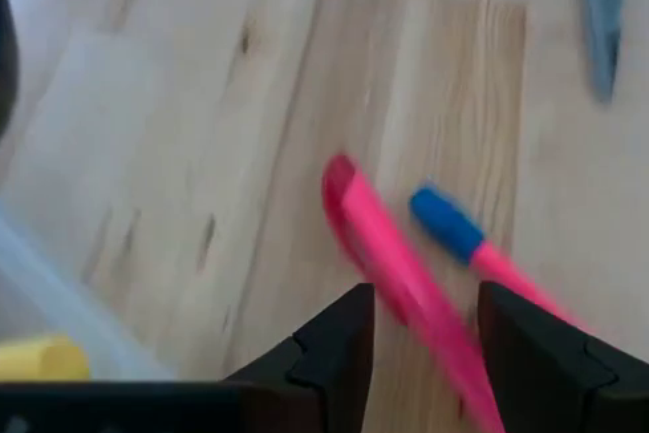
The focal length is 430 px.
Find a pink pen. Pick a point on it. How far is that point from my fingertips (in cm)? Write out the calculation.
Where the fingertips would meet: pixel (429, 304), depth: about 11.0 cm
Pink pen: pixel (364, 226), depth: about 12.3 cm
Ahead = object depth - fingertip depth = 12.3 - 11.0 = 1.3 cm
Right of the fingertips: about -1.7 cm
Down from the fingertips: about -2.0 cm
Straight-line distance = sqrt(ahead^2 + right^2 + down^2) = sqrt(1.3^2 + (-1.7)^2 + (-2.0)^2) = 2.9 cm
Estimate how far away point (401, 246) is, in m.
0.122
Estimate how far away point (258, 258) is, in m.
0.130
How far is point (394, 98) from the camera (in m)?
0.144
